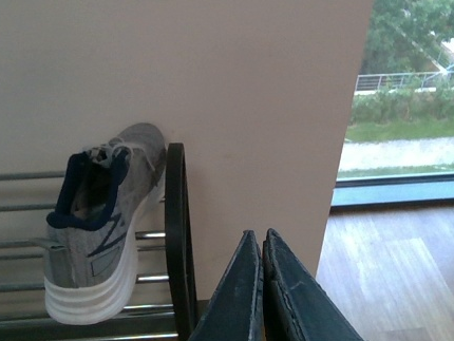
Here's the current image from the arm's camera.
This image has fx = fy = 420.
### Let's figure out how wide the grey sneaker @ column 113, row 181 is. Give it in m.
Maybe 0.081 m.

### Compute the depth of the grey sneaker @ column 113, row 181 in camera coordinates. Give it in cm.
I'd say 41.9 cm.

